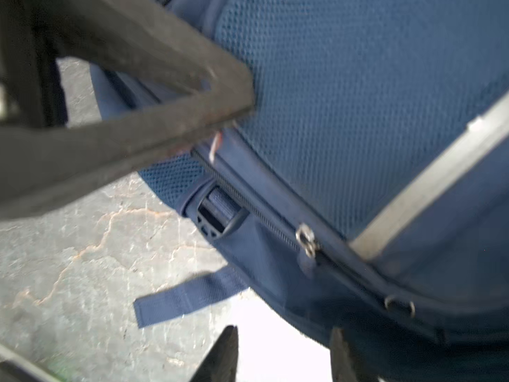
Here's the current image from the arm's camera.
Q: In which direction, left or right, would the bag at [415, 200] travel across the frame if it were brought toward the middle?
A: left
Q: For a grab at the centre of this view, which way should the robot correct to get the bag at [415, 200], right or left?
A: right
